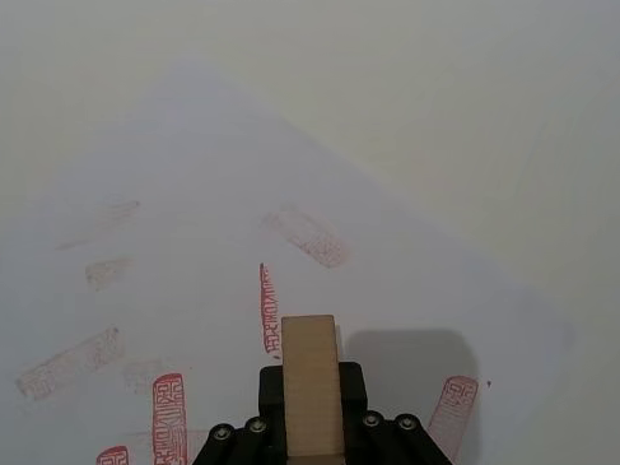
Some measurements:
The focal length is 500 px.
Prompt: Let me know the depth of the point at x=55, y=335.
Response: 7.5 in

Prompt: i need the depth for the stamp located at x=311, y=386
Response: 5.9 in

Prompt: Along the viewing direction, how far away is the point at x=418, y=384?
Response: 7.1 in

Prompt: Give me the range from the camera to the point at x=366, y=302.
Response: 7.5 in

Prompt: I need the actual distance from the point at x=55, y=335 to the stamp located at x=311, y=386, not the on-screen one.
Response: 4.2 in

Prompt: What's the range from the camera to the point at x=127, y=361?
Response: 7.3 in

Prompt: What is the depth value of the point at x=523, y=368?
Response: 7.1 in

Prompt: Give me the depth of the point at x=131, y=98.
Response: 8.6 in

